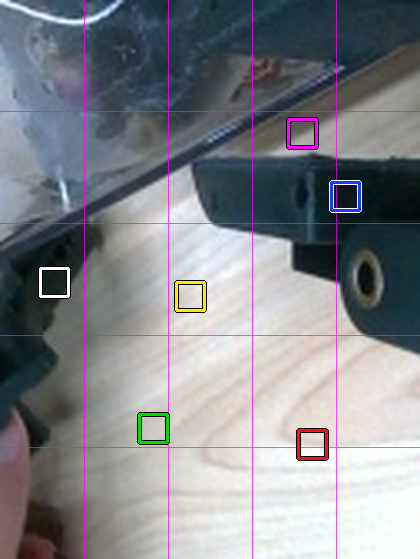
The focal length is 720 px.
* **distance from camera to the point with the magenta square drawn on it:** 19.3 centimetres.
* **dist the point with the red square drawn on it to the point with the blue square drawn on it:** 12.8 centimetres.
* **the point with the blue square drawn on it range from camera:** 7.6 centimetres.
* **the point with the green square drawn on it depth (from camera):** 22.8 centimetres.
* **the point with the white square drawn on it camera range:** 21.1 centimetres.
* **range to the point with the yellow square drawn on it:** 22.0 centimetres.
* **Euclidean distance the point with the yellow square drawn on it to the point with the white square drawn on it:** 4.0 centimetres.
